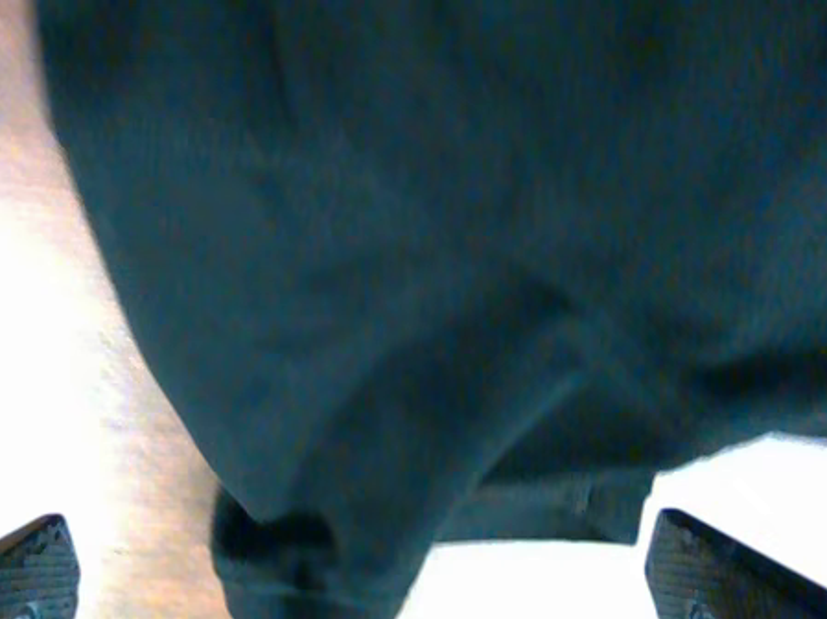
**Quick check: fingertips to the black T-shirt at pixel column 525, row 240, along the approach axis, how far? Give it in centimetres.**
8.7

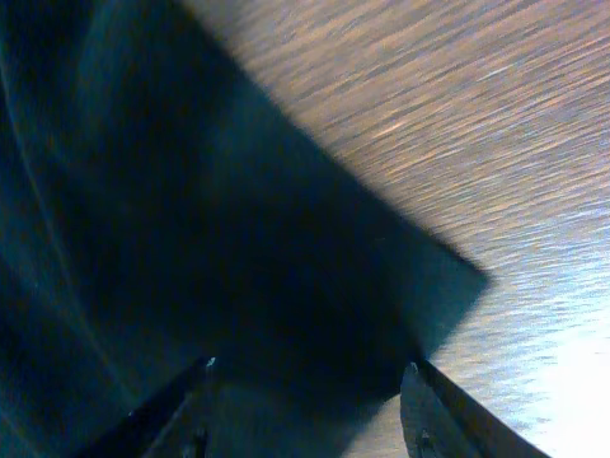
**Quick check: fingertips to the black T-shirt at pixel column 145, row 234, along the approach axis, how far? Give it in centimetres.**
4.4

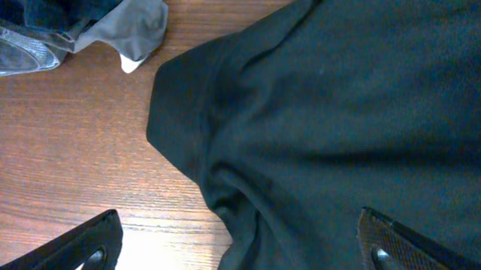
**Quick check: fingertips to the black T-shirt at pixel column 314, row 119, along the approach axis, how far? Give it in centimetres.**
11.8

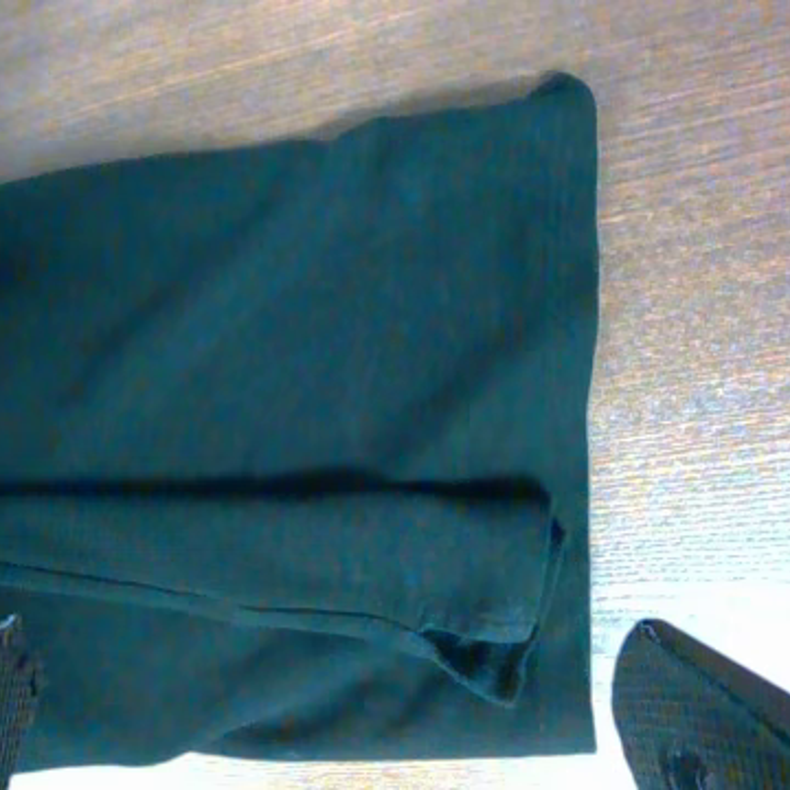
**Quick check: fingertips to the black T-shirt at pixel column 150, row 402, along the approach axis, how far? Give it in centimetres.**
21.9

